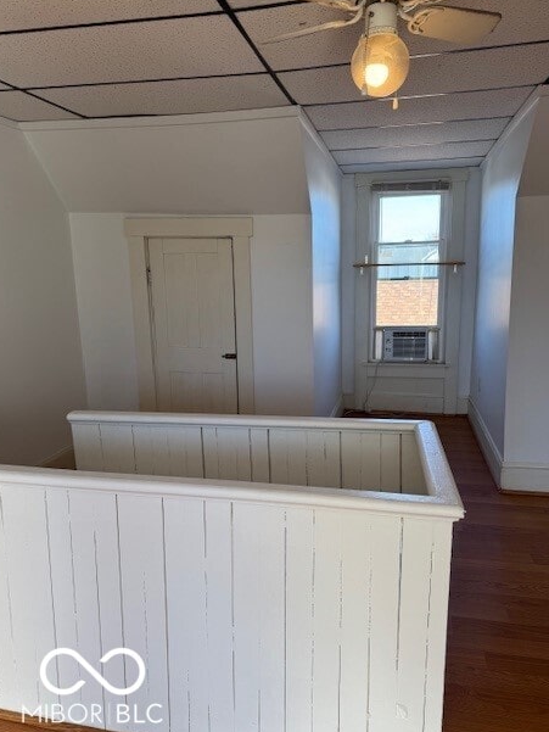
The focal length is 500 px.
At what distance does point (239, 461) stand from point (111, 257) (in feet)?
7.94

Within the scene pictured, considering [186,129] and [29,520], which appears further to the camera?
[186,129]

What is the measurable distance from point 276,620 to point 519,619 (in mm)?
1399

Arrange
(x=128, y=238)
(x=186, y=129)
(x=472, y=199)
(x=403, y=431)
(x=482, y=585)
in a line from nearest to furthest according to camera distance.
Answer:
1. (x=403, y=431)
2. (x=482, y=585)
3. (x=186, y=129)
4. (x=128, y=238)
5. (x=472, y=199)

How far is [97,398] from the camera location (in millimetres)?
4204

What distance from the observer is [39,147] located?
3404 mm

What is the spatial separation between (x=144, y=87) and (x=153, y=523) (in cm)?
217

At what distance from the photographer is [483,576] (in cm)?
259

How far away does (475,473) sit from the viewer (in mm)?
3870

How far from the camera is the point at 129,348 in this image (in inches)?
161

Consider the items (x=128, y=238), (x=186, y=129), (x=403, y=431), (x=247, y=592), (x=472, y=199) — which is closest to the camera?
(x=247, y=592)

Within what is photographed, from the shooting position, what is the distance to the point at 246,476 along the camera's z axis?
2242 mm

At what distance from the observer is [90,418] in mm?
2321

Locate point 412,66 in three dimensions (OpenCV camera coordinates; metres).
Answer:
(0.64, -1.39, 2.34)

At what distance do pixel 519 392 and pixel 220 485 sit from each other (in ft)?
8.83

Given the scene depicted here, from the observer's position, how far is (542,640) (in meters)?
2.15

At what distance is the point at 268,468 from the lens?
2228 millimetres

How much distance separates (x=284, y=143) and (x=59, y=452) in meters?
2.72

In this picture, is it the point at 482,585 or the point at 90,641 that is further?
the point at 482,585

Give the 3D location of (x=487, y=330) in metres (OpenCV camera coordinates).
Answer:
(1.83, -0.30, 4.31)

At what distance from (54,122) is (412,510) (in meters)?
3.22

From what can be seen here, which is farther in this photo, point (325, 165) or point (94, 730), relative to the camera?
point (325, 165)

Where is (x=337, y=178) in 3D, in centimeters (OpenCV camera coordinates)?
(61, -182, 489)
